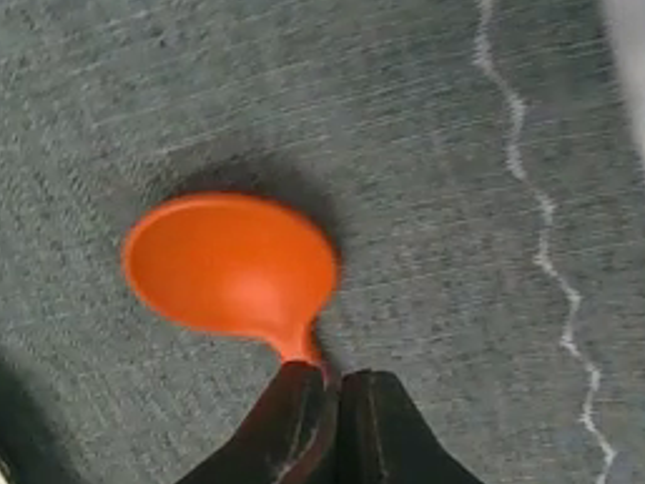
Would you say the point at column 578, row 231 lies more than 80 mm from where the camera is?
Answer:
yes
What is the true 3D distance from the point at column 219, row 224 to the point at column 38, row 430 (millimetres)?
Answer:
about 83 mm
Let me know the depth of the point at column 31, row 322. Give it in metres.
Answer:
about 0.225 m
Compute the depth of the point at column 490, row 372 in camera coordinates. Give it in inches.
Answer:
about 8.6 in
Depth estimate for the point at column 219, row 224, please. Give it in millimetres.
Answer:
about 198 mm
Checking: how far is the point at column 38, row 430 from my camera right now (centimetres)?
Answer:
about 24.3 cm
